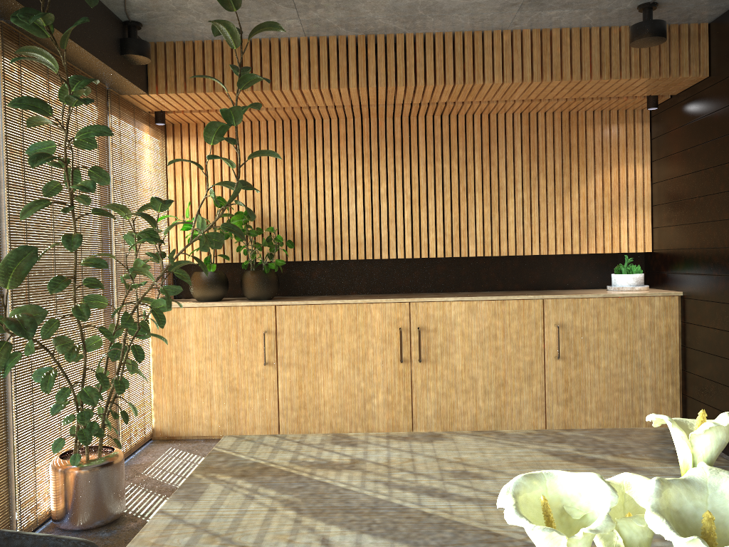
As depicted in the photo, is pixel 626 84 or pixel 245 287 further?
pixel 245 287

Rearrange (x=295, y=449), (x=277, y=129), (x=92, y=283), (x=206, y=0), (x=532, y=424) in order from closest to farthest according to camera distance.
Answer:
(x=295, y=449) → (x=92, y=283) → (x=206, y=0) → (x=532, y=424) → (x=277, y=129)

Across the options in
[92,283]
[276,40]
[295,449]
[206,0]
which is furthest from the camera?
[276,40]

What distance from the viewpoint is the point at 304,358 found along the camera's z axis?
229 inches

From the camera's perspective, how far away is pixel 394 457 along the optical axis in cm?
225

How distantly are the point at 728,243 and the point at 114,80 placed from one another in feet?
16.2

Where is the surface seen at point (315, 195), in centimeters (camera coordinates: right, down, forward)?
(-50, -79, 640)

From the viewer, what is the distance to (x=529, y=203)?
20.8 feet

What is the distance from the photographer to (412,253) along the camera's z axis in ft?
21.6

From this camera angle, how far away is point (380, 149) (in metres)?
6.37

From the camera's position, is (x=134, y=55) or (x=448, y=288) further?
(x=448, y=288)

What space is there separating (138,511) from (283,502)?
281 centimetres

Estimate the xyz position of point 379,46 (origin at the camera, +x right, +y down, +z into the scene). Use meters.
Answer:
(0.12, -1.87, 5.22)

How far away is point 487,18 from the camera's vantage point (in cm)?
493

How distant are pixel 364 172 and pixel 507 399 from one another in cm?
269

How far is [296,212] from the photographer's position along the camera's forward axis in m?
6.41

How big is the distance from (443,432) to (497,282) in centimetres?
419

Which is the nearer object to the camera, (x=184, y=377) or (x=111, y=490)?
(x=111, y=490)

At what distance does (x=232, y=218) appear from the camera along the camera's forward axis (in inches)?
241

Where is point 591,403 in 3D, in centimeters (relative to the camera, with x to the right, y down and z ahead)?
(207, 119, 577)

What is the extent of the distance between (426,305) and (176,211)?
2.75 metres

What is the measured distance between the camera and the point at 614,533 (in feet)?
2.11

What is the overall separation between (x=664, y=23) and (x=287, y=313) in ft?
12.6
